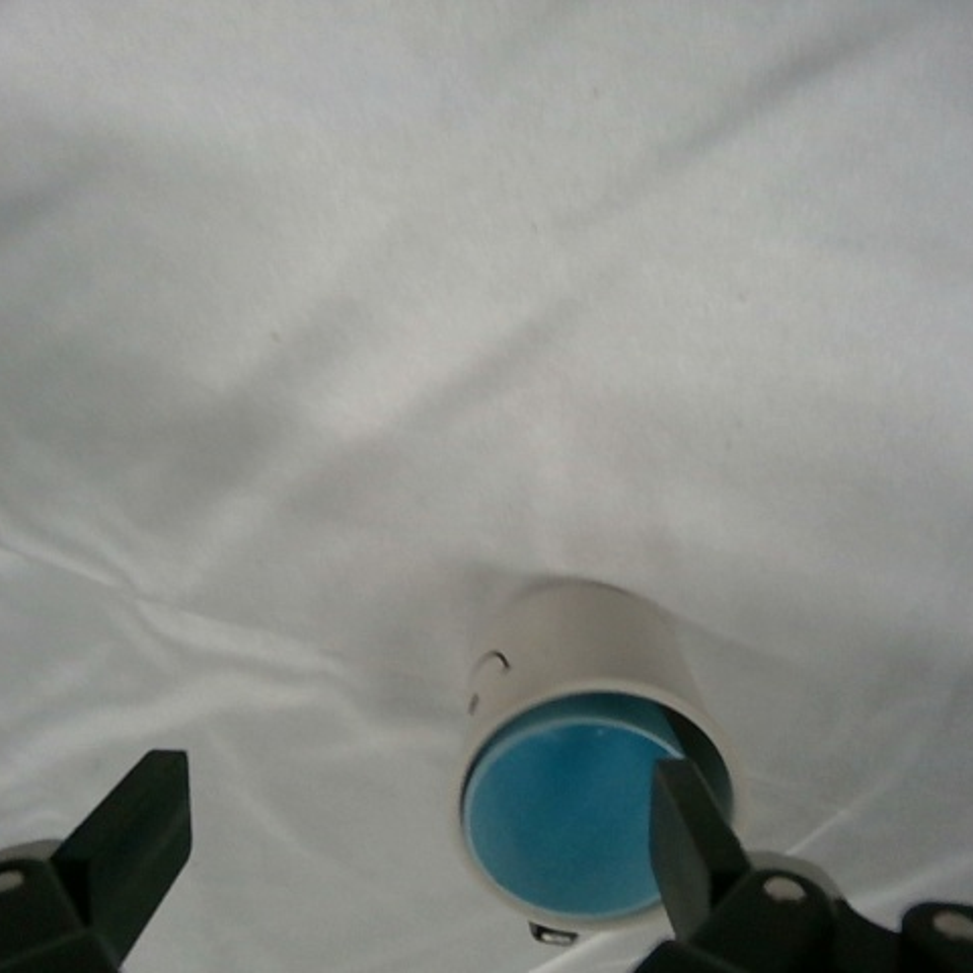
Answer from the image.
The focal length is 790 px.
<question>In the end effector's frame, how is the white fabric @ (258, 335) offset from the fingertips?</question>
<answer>left by 6.9 cm / up by 11.0 cm / forward by 13.9 cm</answer>
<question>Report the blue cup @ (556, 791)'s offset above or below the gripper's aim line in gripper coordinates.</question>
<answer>down by 3.8 cm</answer>
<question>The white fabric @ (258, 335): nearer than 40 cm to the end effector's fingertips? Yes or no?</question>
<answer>yes</answer>
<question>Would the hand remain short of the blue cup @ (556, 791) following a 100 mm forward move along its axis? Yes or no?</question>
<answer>no</answer>
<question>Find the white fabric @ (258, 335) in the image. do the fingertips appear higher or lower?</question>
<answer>lower</answer>
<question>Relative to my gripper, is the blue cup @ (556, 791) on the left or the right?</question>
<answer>right</answer>
